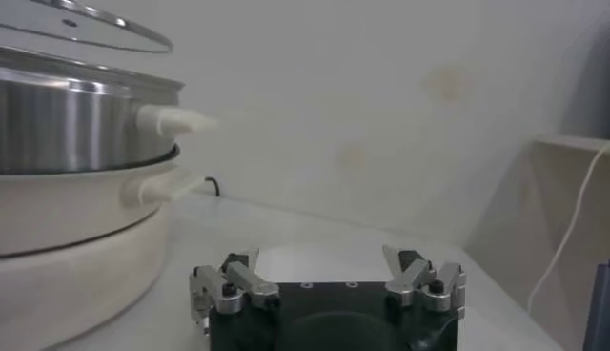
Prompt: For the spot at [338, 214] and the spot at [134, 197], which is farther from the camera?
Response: the spot at [338, 214]

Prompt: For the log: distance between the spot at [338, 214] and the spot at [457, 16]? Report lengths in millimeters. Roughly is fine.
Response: 443 mm

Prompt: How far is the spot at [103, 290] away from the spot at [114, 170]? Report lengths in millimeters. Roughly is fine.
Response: 102 mm

